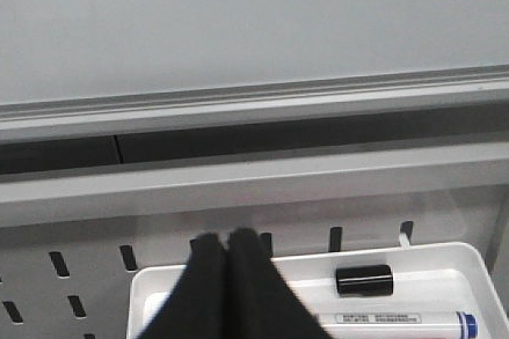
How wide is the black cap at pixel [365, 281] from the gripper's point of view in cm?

roughly 2.0 cm

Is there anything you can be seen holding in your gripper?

Nothing that can be seen

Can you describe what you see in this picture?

A white tray holding a white marker with a blue end and a short black cylinder sits against a grey slotted panel, with blurry dark gripper fingers in front.

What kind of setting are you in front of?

A grey panel with slots and ledges

